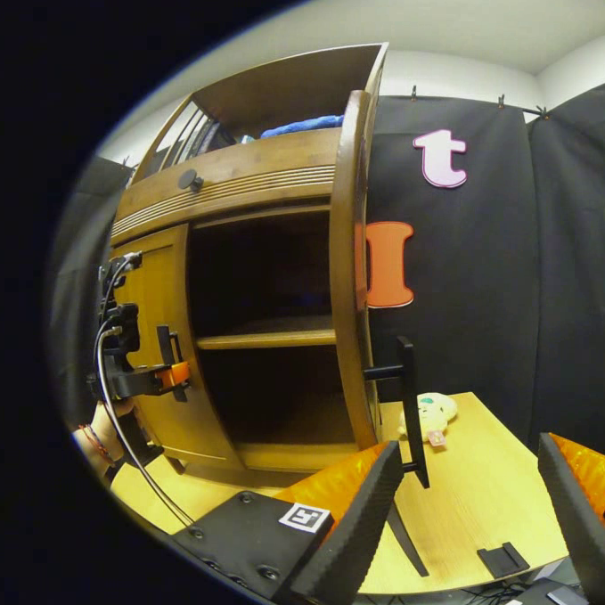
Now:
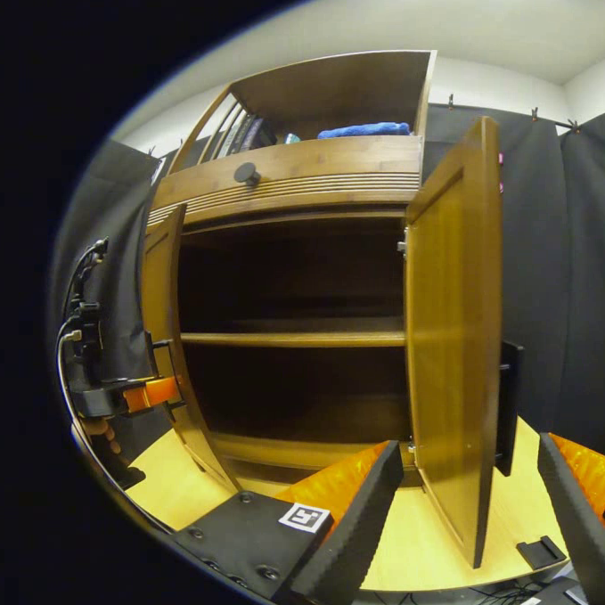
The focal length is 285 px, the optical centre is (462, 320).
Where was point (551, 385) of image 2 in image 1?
[527, 378]
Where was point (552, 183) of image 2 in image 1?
[519, 170]
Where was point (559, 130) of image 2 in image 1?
[527, 117]
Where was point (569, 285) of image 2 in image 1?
[540, 274]
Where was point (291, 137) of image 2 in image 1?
[246, 138]
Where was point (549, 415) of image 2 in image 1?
[526, 411]
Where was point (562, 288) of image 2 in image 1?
[533, 277]
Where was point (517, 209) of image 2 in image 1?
[482, 198]
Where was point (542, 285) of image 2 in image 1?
[510, 275]
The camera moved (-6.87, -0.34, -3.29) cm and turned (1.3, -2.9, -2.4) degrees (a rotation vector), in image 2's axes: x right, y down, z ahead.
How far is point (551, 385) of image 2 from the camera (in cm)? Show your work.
Match in image 1: (527, 378)
Lens distortion: too large to triangulate
Depth by eye ≈ 112.3 cm
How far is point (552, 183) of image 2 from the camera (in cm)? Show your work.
Match in image 1: (519, 170)
Lens distortion: too large to triangulate
Depth by eye ≈ 103.4 cm
